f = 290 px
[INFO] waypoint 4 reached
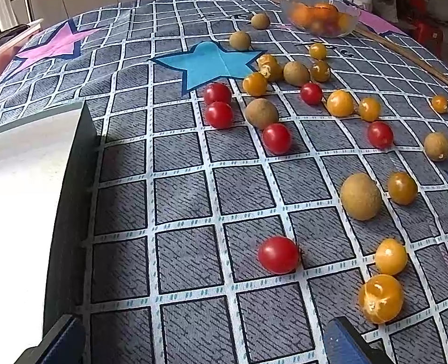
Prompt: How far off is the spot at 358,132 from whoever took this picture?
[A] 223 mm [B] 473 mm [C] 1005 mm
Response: [A] 223 mm

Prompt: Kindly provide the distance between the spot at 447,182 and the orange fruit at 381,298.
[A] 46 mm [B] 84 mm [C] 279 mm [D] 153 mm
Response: [D] 153 mm

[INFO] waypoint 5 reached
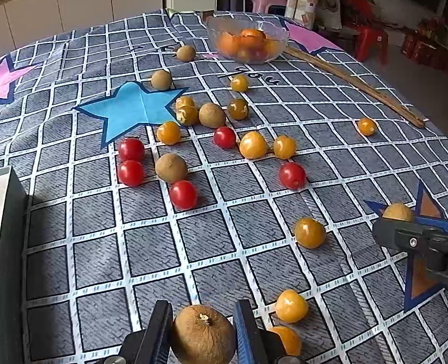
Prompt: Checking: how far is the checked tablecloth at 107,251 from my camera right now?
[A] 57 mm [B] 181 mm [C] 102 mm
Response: [B] 181 mm

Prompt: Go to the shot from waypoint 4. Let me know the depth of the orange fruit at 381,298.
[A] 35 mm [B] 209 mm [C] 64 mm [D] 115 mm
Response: [D] 115 mm

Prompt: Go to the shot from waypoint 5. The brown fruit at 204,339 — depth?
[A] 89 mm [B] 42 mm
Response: [A] 89 mm

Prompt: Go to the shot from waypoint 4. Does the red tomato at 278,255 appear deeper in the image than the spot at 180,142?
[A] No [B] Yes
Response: [A] No

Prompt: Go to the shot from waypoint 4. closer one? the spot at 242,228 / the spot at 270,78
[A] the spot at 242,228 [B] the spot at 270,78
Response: [A] the spot at 242,228

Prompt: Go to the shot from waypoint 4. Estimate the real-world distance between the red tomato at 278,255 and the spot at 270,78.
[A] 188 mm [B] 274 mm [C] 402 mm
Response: [A] 188 mm

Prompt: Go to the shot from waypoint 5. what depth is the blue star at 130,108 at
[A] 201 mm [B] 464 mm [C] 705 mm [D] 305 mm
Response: [D] 305 mm

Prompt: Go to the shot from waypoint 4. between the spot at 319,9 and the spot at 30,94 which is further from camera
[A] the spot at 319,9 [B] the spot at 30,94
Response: [A] the spot at 319,9

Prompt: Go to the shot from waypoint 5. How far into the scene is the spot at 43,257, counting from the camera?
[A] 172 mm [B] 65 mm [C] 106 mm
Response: [A] 172 mm

